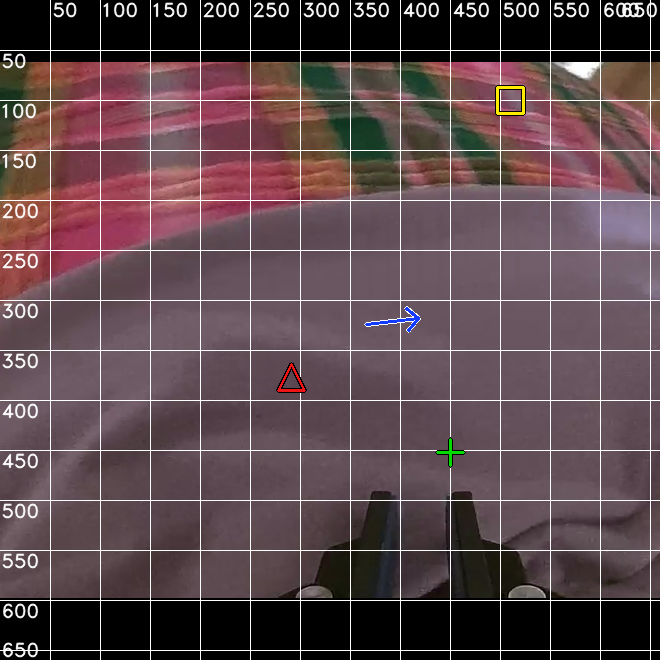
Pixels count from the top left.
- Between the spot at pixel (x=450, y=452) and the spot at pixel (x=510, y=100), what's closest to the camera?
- the spot at pixel (x=450, y=452)
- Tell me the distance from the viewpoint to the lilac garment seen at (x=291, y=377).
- 16.0 centimeters
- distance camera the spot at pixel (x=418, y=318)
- 18.5 centimeters
